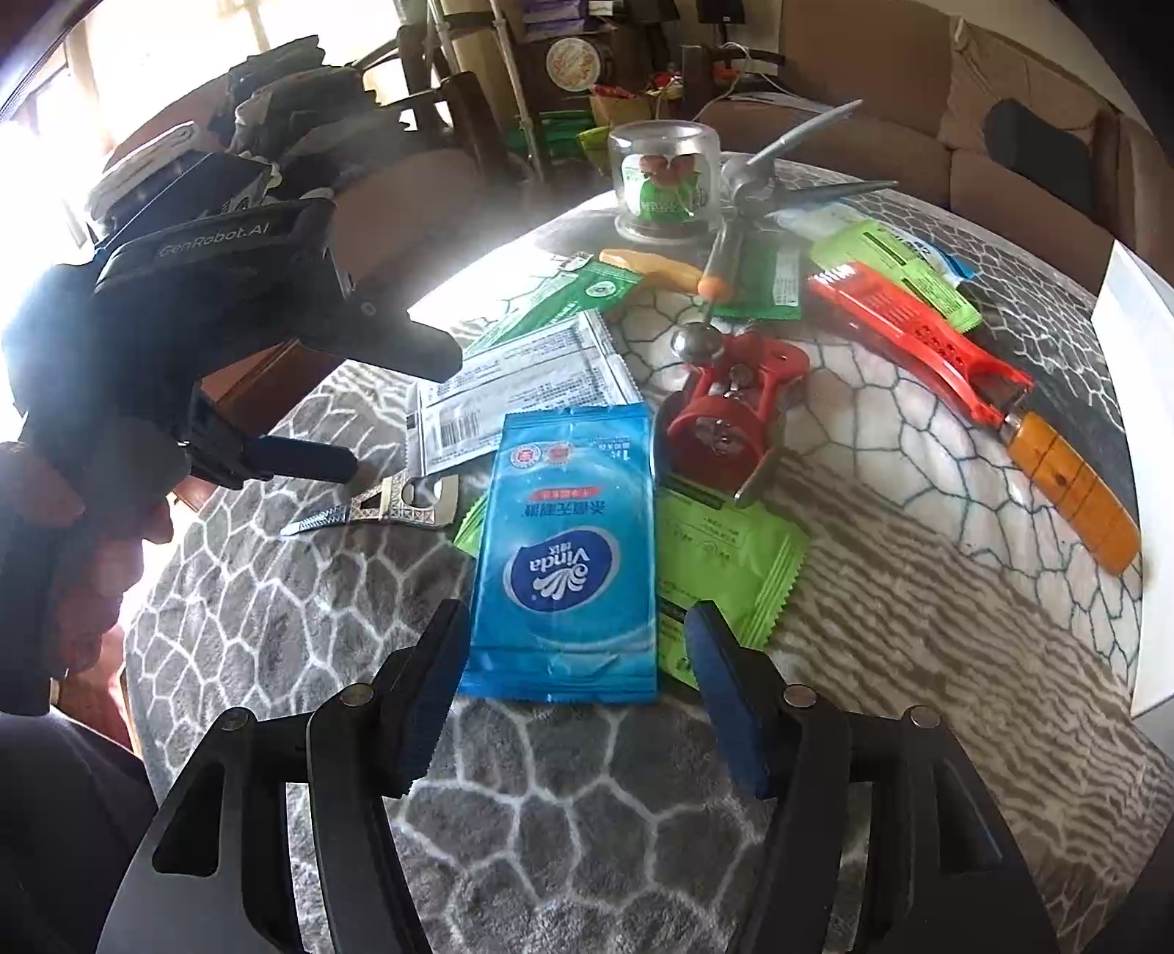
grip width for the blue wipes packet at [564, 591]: 6.3 centimeters
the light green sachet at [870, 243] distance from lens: 23.2 centimeters
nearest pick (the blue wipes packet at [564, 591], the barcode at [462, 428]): the blue wipes packet
